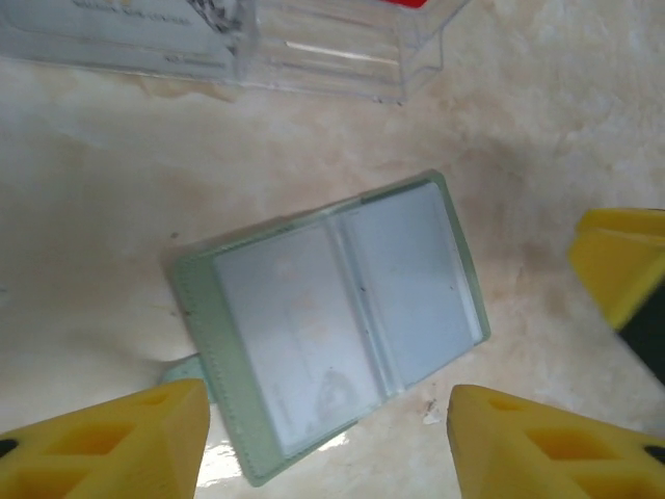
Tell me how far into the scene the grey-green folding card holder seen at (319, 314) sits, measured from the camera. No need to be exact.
~19 centimetres
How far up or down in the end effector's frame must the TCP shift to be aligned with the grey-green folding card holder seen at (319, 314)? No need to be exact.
4 centimetres down
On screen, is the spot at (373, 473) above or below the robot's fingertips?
below
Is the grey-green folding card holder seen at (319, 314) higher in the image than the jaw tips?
yes
